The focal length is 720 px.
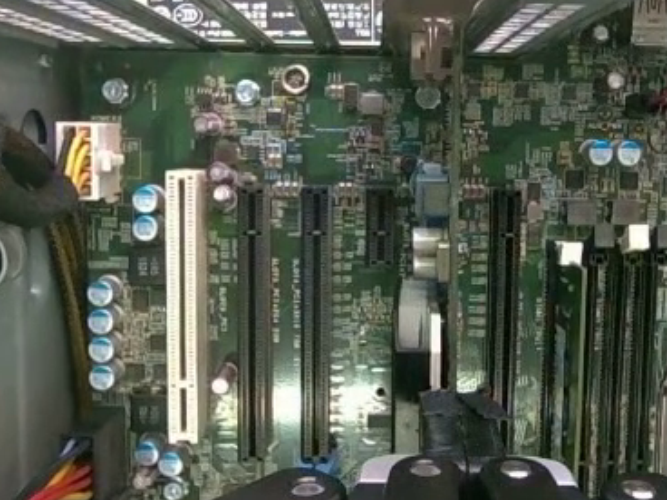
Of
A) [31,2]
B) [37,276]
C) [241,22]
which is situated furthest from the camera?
[37,276]

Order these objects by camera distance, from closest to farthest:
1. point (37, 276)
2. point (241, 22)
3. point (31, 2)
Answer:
point (31, 2), point (241, 22), point (37, 276)

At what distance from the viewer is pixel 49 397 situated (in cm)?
23.7

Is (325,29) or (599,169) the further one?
(599,169)

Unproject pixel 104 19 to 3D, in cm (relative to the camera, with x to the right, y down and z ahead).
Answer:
(-5.5, -5.7, 17.7)

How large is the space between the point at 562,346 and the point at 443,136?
0.266ft

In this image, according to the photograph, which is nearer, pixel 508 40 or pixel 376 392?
pixel 508 40

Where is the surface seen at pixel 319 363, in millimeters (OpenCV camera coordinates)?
(-4, 37, 242)

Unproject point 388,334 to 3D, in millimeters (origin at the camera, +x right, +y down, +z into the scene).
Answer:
(19, 28, 240)

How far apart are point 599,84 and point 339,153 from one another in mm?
88

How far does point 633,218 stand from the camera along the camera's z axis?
227 millimetres

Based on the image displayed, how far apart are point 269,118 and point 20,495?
0.13 m

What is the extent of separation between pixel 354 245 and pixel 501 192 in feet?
0.17

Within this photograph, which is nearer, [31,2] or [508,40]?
[31,2]

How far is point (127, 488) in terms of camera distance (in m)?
0.25

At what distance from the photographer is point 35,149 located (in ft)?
0.67

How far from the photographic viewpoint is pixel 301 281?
0.24 m

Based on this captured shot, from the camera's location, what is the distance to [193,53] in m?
0.23

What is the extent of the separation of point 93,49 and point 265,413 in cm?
13.0

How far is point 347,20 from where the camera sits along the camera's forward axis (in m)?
0.17

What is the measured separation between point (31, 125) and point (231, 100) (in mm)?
59

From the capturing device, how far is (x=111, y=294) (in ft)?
0.78

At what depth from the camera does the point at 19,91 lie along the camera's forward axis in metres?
0.21
